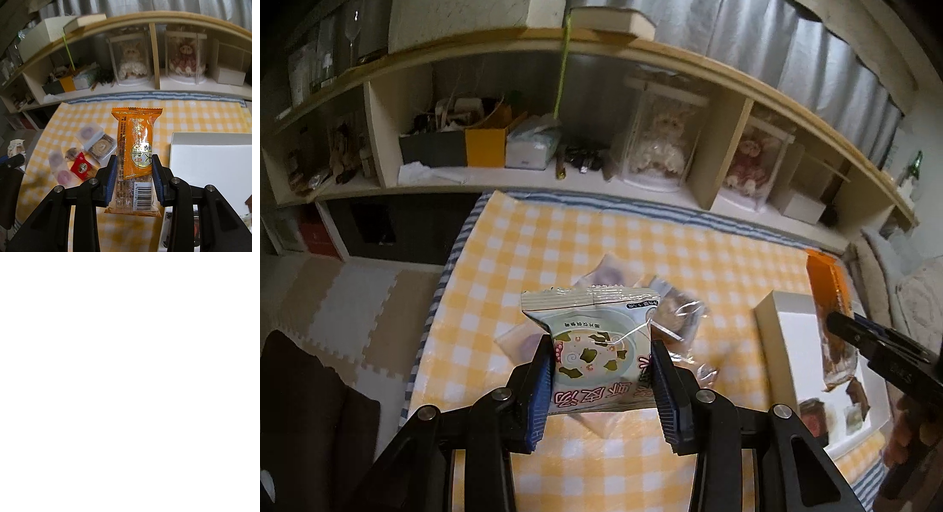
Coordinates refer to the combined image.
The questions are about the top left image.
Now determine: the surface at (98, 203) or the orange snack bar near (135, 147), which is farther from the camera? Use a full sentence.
Out of the surface at (98, 203) and the orange snack bar near (135, 147), the one further from the camera is the orange snack bar near (135, 147).

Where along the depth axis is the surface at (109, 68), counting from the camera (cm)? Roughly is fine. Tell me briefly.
The surface at (109, 68) sits 63 cm from the camera.

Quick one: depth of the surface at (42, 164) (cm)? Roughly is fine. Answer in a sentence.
The camera's distance to the surface at (42, 164) comes out to 29 cm.

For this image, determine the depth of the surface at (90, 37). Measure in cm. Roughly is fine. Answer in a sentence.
The camera's distance to the surface at (90, 37) comes out to 52 cm.

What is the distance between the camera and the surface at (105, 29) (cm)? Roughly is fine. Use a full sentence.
The distance from the camera to the surface at (105, 29) is 28 cm.

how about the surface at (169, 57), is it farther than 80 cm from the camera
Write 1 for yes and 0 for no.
0

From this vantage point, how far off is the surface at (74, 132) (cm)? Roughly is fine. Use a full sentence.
Relative to the camera, the surface at (74, 132) sits at a depth of 36 cm.

